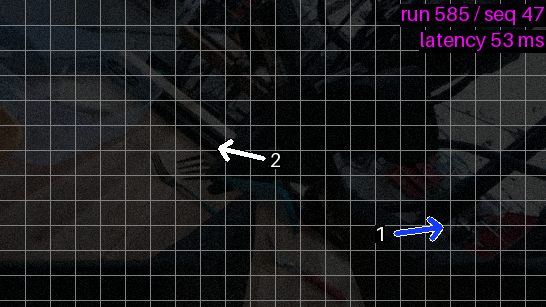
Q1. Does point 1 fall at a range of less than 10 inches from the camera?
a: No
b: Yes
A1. a: No

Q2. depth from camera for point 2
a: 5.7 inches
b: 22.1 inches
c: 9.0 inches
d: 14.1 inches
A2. b: 22.1 inches

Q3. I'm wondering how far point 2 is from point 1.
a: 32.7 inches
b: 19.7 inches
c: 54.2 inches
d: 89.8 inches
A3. b: 19.7 inches

